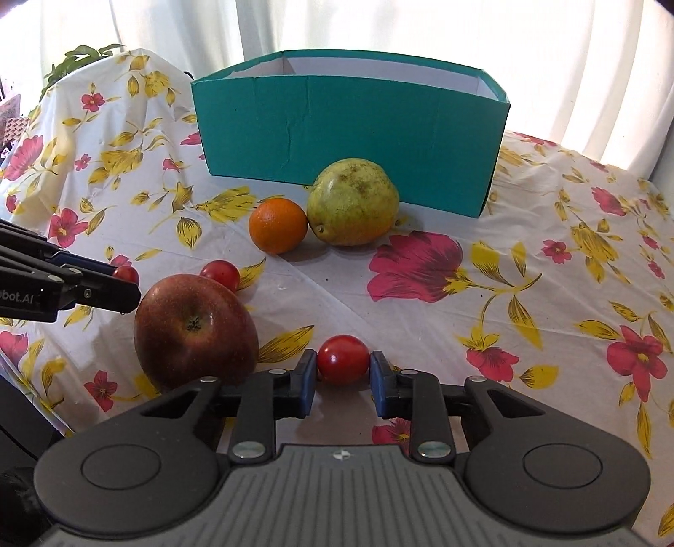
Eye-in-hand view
the yellow-green fruit at (352, 204)_width: 6.3 cm.
the red tomato-like fruit at (342, 359) distance from lens: 13.5 cm.
measured depth of the teal box: 23.9 cm.
